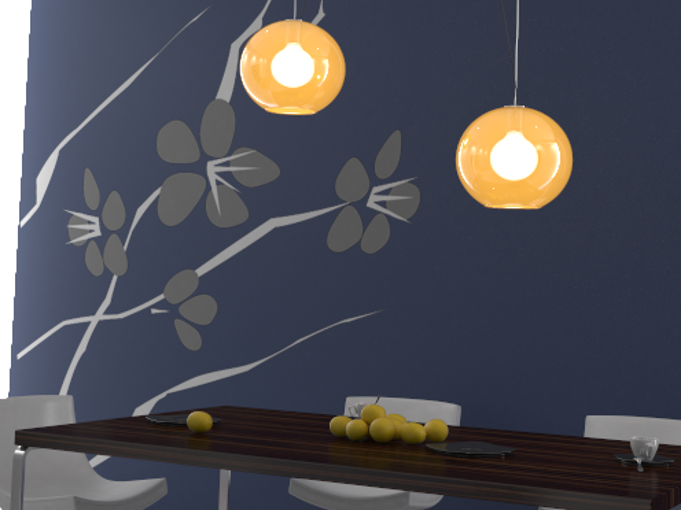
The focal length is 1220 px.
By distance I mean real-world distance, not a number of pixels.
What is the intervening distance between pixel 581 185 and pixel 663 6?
0.83 m

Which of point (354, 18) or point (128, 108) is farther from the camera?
point (128, 108)

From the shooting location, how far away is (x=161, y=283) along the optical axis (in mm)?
6304

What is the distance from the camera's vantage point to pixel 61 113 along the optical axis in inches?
264

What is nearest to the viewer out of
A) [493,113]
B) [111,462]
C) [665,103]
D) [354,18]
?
[493,113]

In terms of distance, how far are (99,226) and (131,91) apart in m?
0.74

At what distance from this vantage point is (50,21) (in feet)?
22.2

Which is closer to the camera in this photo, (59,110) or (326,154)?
(326,154)

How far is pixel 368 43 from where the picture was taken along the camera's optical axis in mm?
5743

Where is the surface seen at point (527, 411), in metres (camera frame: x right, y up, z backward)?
(0.81, -0.68, -5.27)

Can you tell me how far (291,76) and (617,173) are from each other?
5.80ft

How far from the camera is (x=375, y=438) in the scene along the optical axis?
3805 mm

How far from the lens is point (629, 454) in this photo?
3.71m

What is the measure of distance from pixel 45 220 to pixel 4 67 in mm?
1032

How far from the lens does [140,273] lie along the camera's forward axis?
637 centimetres

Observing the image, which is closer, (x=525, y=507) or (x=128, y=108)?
(x=525, y=507)

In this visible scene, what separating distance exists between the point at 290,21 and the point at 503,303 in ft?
6.07

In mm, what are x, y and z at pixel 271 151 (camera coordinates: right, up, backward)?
(-340, 511, -6000)

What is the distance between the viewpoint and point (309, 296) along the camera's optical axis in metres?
5.85

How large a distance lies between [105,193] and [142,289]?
22.5 inches

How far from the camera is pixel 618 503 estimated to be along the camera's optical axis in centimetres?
293

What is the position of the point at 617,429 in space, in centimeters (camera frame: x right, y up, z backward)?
(106, -67, -466)

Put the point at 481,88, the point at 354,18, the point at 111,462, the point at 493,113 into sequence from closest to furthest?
1. the point at 493,113
2. the point at 481,88
3. the point at 354,18
4. the point at 111,462
